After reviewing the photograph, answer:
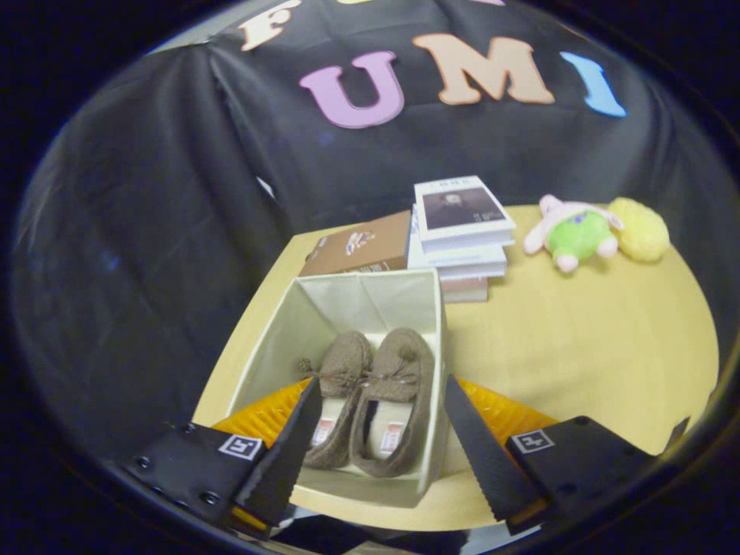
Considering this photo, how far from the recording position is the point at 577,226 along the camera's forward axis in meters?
0.338

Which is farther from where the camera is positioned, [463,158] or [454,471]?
[463,158]

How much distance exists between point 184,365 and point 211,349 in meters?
0.114

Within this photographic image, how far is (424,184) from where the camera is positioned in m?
0.612

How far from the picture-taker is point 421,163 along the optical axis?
29.12 inches

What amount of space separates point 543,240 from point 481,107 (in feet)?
1.648

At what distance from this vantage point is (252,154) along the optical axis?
763mm

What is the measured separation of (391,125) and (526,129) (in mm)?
422

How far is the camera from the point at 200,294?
62.5 cm

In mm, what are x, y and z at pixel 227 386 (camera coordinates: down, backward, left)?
(297, -489, 354)

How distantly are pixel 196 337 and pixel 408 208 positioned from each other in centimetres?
85.6

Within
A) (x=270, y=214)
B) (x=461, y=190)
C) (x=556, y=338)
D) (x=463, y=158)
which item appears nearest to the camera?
(x=556, y=338)

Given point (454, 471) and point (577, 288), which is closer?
point (454, 471)

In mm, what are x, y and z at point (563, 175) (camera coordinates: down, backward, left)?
(-394, -575, -618)

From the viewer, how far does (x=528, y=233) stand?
49.6cm

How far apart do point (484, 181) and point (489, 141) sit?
0.531ft

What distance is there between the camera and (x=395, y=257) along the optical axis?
1.507 feet

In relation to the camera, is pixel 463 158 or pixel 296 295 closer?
pixel 296 295

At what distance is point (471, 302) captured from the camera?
419 mm

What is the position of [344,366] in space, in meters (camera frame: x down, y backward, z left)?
(0.135, -0.316, 0.035)

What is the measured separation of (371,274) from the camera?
0.981 ft

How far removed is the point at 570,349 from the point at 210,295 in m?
0.878

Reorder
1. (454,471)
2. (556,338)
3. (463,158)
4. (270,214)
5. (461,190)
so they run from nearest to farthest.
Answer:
1. (454,471)
2. (556,338)
3. (461,190)
4. (463,158)
5. (270,214)
